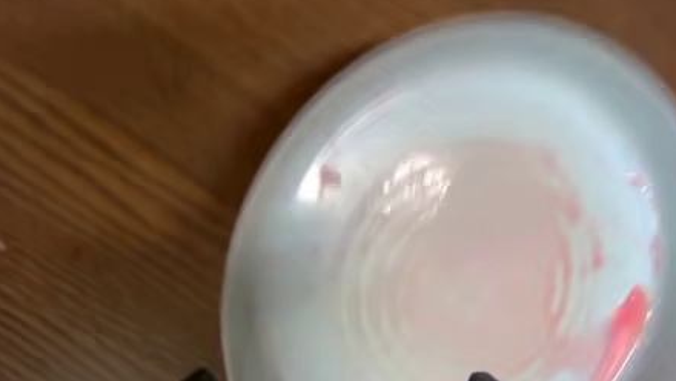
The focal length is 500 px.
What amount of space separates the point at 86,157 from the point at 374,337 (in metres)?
0.12

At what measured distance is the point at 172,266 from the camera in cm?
18.6

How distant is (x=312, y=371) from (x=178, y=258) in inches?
2.59

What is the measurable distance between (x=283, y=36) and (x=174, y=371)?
0.13 m

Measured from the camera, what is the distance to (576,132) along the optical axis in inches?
7.47

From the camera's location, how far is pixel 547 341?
19.9 centimetres

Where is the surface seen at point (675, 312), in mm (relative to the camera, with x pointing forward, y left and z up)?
(192, -134, -48)

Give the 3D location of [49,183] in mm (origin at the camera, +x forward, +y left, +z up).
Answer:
(179, 103, 2)

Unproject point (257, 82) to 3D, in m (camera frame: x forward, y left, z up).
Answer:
(0.190, 0.030, 0.040)

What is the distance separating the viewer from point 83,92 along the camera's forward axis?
7.10 inches

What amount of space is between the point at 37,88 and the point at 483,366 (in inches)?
7.76

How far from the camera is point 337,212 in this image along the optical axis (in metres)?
0.18

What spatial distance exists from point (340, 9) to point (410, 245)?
9.4 centimetres

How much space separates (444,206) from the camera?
193 mm

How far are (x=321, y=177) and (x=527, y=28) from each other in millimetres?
108

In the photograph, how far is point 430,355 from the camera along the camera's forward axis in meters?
0.19

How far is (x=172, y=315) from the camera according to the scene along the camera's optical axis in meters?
0.19

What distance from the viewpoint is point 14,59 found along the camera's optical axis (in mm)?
177
